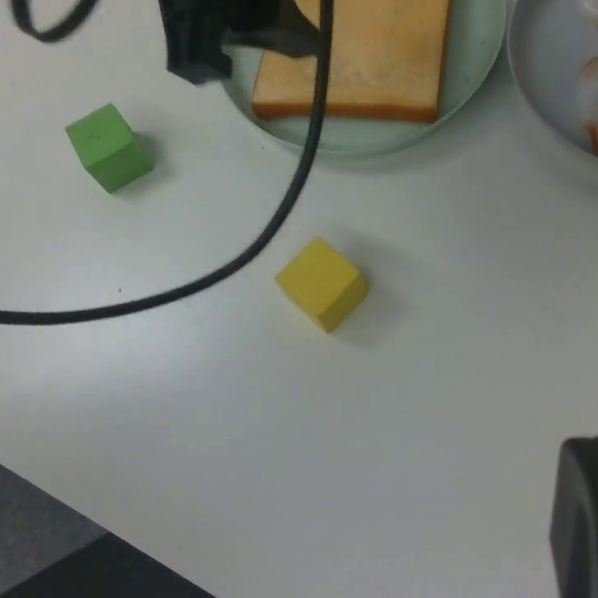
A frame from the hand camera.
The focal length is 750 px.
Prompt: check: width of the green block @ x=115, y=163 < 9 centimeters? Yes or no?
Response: Yes

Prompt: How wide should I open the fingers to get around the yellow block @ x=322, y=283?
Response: Roughly 4.4 centimeters

